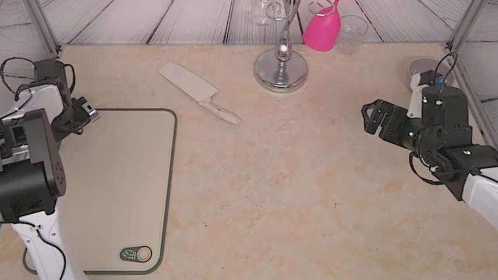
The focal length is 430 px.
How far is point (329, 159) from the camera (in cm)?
100.5
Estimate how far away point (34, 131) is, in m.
0.581
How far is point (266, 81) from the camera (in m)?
1.142
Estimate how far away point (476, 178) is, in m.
0.562
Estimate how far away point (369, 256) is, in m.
0.857
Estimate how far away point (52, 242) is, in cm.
59.5
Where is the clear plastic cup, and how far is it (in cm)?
(353, 27), 122.1 cm
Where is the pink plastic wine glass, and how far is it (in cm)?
(321, 32), 105.1 cm
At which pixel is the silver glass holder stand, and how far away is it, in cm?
(282, 70), 116.5 cm
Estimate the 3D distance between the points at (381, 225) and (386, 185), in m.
0.098
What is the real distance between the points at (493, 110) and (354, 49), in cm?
38.6
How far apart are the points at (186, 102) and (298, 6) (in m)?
0.378
